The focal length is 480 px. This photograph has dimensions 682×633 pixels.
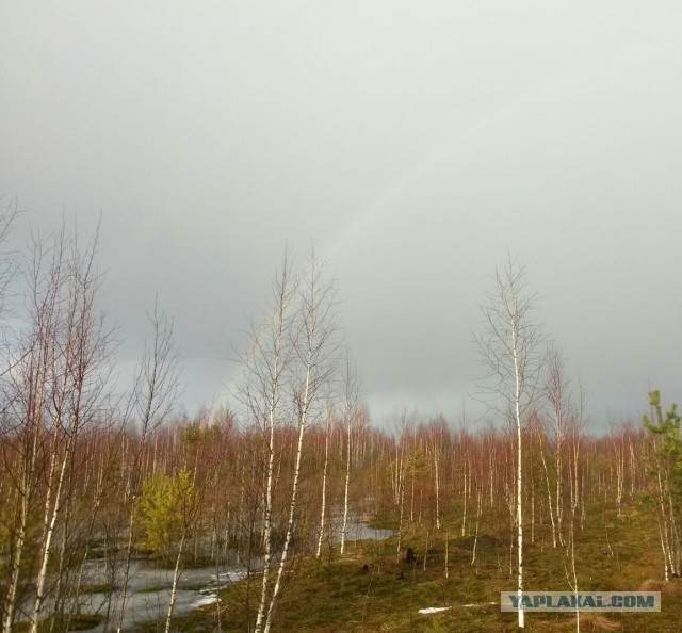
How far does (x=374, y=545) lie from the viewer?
95.3ft

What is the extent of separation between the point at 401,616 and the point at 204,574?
14.5 meters

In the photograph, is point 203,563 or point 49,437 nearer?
point 49,437

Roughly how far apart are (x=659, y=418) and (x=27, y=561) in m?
21.5

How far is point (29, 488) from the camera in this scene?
7.05 metres

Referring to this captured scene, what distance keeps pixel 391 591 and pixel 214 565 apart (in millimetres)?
13684

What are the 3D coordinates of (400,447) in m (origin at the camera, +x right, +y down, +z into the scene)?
(5.68, 12.54, 45.84)

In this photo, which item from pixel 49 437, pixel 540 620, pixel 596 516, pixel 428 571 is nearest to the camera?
pixel 49 437

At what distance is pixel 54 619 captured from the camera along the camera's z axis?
836 centimetres

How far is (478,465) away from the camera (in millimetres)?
43594

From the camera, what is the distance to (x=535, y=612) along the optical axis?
14727 millimetres

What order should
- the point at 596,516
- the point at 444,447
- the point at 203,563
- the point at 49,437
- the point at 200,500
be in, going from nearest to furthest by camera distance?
1. the point at 49,437
2. the point at 200,500
3. the point at 203,563
4. the point at 596,516
5. the point at 444,447

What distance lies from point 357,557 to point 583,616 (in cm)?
1404

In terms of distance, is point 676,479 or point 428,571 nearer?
point 676,479

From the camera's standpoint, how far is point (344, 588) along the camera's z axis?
776 inches

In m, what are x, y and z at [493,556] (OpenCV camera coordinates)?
(7.93, 12.46, 24.75)

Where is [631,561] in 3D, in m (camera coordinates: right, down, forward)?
(13.06, 11.00, 21.47)

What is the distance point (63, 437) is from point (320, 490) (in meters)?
22.9

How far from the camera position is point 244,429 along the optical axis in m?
12.1

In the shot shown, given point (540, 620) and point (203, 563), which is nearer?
point (540, 620)

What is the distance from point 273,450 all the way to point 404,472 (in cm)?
2489

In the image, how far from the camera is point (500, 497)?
3806 cm

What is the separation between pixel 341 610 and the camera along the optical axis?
1686 centimetres
